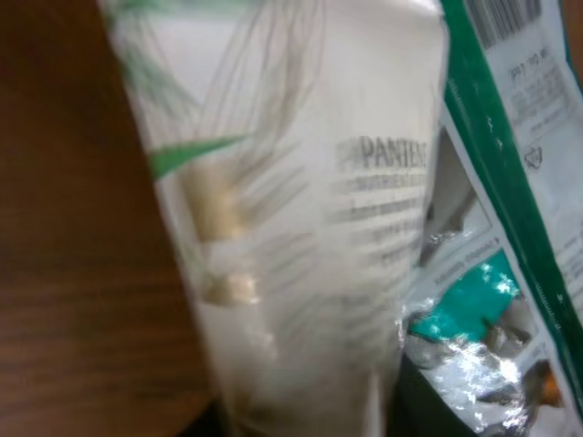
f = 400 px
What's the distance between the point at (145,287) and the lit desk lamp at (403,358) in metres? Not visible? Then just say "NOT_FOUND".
NOT_FOUND
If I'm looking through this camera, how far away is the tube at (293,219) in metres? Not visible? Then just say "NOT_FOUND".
0.105
